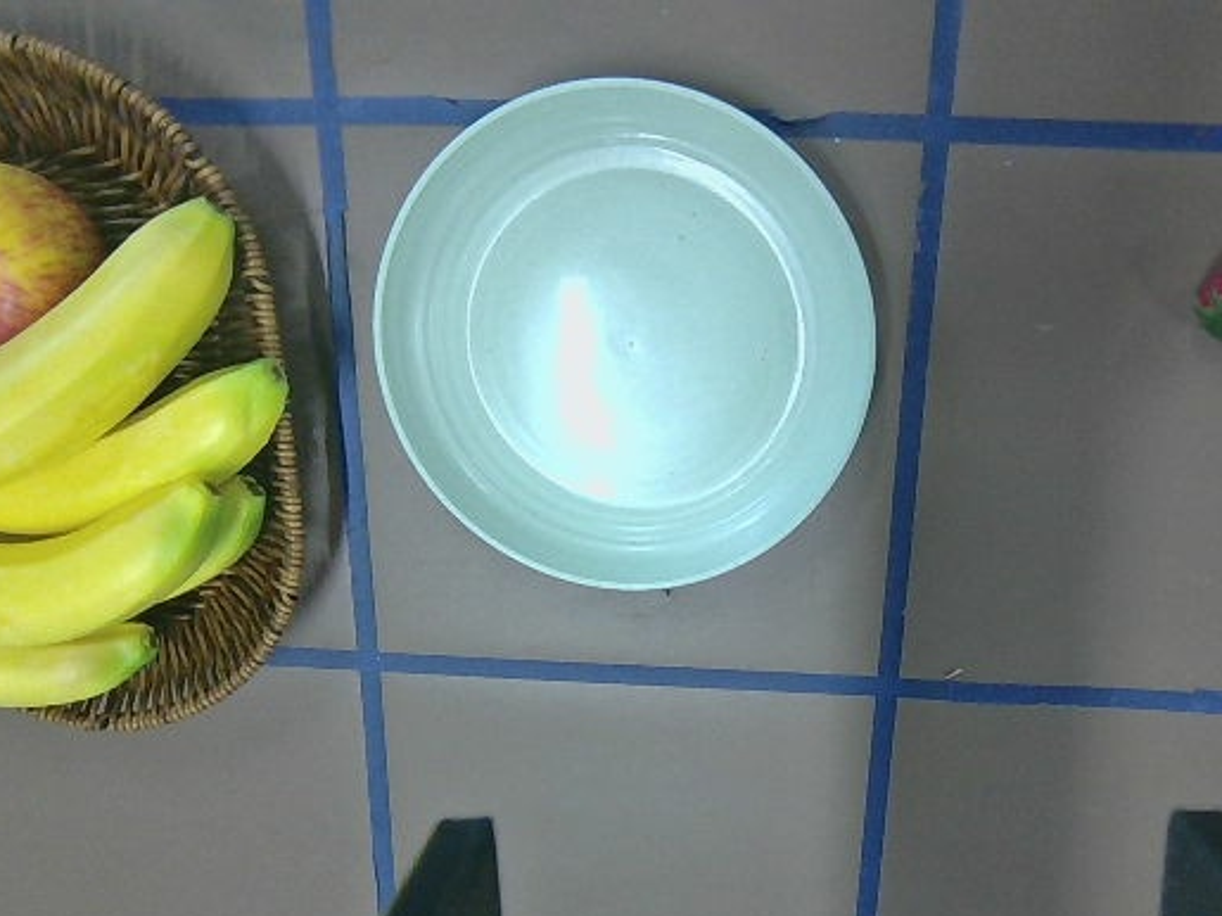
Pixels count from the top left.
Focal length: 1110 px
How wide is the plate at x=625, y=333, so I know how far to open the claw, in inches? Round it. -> 8
